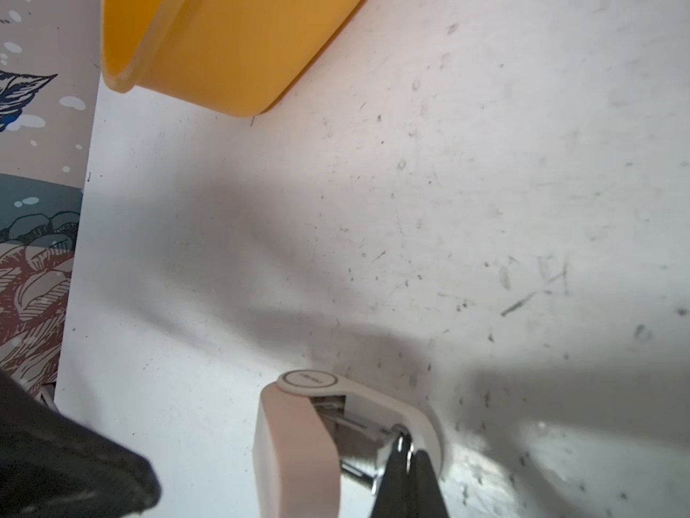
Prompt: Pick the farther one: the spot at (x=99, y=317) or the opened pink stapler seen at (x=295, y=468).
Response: The spot at (x=99, y=317).

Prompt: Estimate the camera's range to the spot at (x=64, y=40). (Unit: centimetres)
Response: Approx. 59.5 centimetres.

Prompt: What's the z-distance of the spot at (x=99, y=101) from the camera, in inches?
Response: Approx. 21.3 inches.

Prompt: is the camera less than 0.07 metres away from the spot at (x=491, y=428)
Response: No.

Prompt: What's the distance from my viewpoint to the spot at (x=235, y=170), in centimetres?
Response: Approx. 23.7 centimetres.

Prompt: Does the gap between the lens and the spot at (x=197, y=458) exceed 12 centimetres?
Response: Yes.

